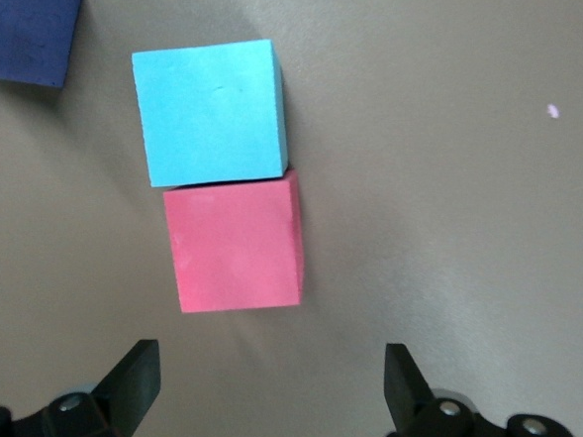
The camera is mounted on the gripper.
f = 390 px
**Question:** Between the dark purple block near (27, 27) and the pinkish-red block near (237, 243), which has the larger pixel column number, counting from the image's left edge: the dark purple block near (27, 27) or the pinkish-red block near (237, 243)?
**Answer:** the pinkish-red block

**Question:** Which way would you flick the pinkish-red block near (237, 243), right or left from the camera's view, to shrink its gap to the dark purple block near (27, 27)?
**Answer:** left

